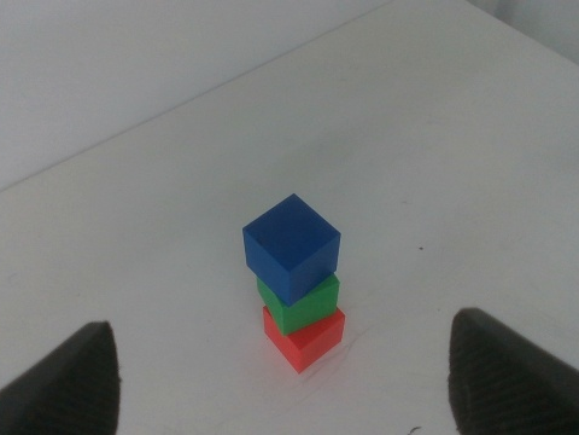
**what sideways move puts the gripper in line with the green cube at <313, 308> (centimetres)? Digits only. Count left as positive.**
-2.8

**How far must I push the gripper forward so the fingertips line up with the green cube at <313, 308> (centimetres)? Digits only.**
26.8

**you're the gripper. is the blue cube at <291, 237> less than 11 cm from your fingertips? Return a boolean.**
false

